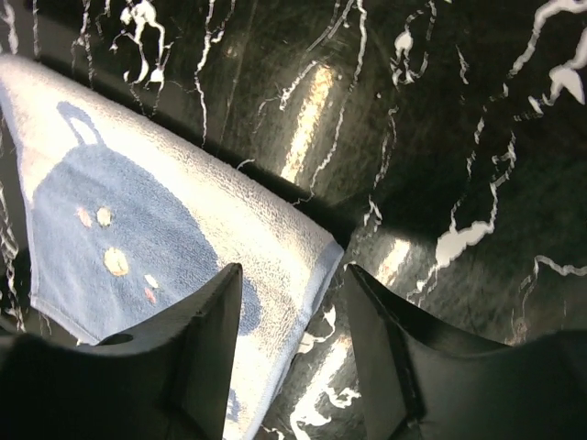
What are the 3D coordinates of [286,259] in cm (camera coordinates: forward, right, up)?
(18.5, -0.5, -1.8)

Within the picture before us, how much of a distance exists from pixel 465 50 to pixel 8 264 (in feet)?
1.448

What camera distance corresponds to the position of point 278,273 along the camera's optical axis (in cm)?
19.4

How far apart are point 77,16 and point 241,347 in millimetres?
222

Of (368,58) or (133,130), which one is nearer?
(368,58)

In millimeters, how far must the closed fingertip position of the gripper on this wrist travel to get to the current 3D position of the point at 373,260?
47

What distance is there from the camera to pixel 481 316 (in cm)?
16.1

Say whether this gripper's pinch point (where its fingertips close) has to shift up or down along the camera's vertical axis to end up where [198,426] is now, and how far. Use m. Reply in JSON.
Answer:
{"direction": "down", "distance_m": 0.028}

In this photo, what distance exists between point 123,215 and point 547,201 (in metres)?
0.235

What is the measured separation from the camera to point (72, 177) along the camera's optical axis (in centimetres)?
24.7

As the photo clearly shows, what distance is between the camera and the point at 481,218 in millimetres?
147

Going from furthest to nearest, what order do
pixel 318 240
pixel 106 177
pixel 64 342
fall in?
pixel 64 342 > pixel 106 177 > pixel 318 240

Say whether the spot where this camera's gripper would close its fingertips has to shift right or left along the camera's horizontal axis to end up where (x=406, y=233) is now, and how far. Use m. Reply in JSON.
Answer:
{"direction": "right", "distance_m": 0.052}

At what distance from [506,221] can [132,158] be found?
199 millimetres

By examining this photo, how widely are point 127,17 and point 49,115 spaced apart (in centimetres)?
8.9

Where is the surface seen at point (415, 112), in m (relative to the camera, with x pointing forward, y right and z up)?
(0.143, 0.047, 0.045)

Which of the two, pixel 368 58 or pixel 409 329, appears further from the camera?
pixel 368 58

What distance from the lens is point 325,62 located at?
0.499ft

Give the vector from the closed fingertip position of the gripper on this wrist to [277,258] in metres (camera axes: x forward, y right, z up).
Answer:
(0.040, -0.009, 0.001)

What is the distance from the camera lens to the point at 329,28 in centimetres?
14.6

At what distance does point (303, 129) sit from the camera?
168 mm

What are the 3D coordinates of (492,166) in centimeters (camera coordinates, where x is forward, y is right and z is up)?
(13.8, 7.5, 2.2)

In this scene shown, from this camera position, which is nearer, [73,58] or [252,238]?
[252,238]

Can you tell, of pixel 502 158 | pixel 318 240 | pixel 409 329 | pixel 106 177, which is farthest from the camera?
pixel 106 177

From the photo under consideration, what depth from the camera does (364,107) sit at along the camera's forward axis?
0.498 feet

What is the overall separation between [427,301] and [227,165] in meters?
0.123

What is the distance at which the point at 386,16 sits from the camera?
136 millimetres
